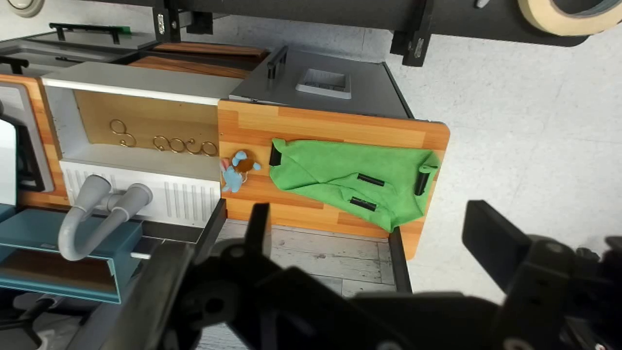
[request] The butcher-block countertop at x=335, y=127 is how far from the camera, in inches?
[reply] I'd estimate 24.5 inches.
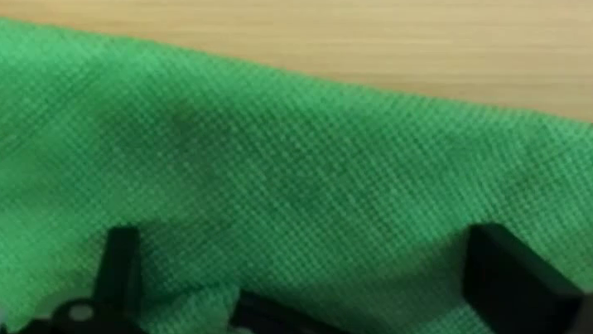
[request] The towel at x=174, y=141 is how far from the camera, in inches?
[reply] I'd estimate 5.6 inches.
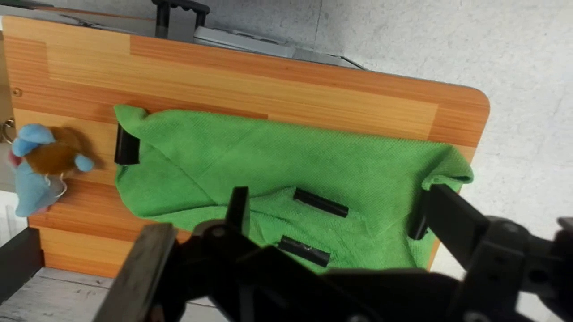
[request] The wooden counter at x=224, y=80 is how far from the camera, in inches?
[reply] I'd estimate 11.0 inches.
